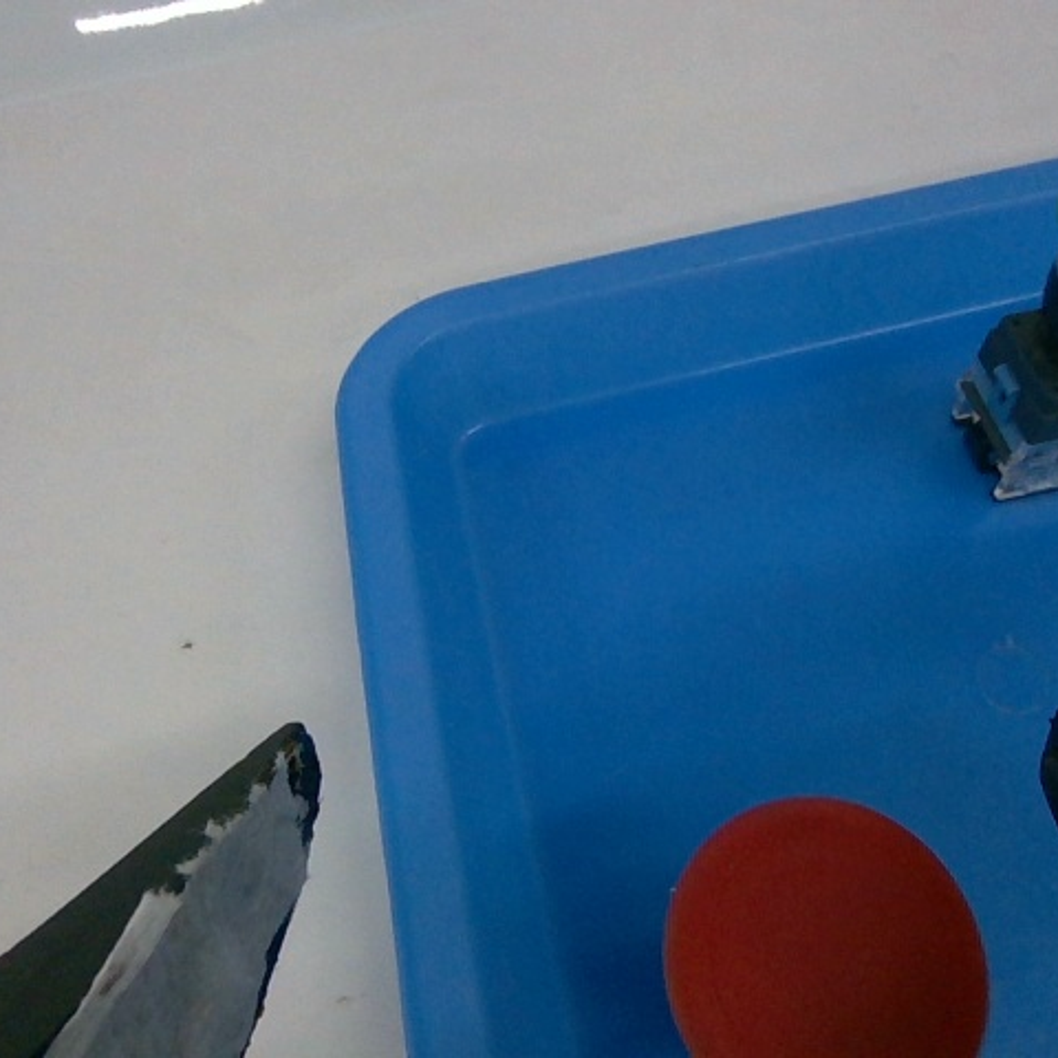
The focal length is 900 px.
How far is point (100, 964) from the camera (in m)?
0.066
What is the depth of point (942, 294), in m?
0.253
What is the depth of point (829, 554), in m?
0.218
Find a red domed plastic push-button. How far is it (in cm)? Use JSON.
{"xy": [821, 931], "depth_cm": 10.5}
